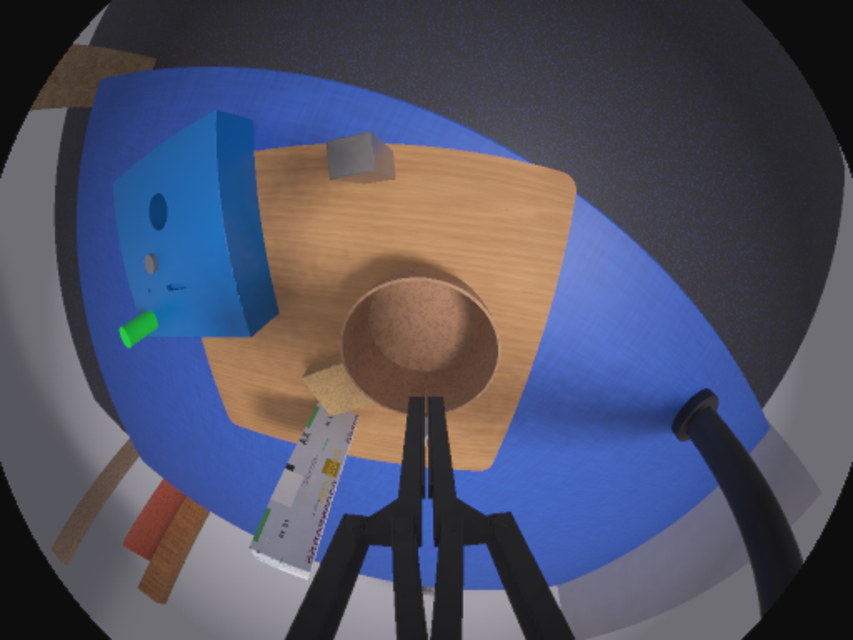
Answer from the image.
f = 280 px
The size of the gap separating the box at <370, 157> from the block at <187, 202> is 3.7 in.
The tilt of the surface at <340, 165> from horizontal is 1 deg.
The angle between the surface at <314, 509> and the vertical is 0 deg.
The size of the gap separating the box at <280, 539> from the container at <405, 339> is 2.9 in.
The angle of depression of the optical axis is 65 deg.
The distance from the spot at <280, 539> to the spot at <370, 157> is 9.7 in.
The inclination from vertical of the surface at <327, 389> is 90 deg.
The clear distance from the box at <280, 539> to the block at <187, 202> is 4.0 in.
